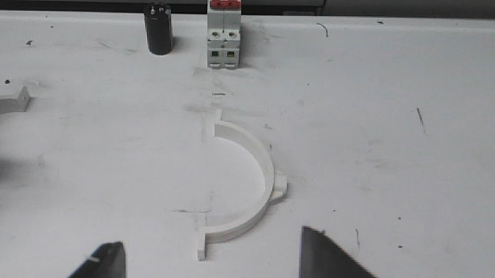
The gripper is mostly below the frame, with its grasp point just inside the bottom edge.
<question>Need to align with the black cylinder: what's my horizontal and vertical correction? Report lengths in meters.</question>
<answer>Left by 0.059 m, up by 0.043 m</answer>
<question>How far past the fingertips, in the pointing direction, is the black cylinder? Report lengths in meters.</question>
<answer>0.397 m</answer>
